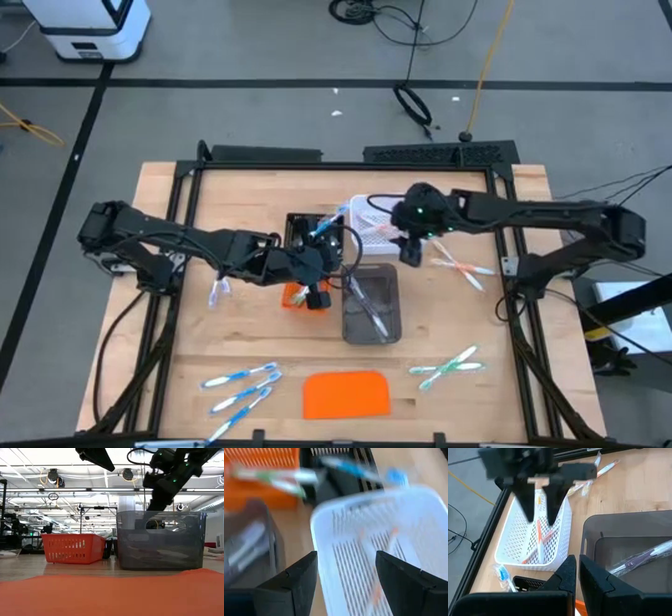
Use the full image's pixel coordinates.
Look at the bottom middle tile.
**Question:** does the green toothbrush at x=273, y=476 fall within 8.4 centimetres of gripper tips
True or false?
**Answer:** False

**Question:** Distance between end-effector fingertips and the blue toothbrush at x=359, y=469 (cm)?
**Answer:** Something like 15.8 centimetres.

